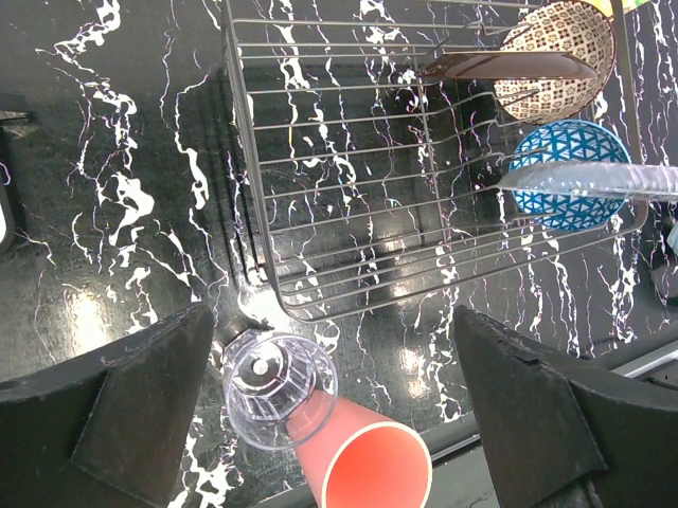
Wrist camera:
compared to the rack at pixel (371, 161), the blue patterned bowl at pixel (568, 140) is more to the right in this shot.
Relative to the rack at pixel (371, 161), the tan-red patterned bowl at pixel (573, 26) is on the right in the image.
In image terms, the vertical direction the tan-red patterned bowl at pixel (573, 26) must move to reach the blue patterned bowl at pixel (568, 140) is down.
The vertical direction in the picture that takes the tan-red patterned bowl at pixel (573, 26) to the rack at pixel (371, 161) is down.
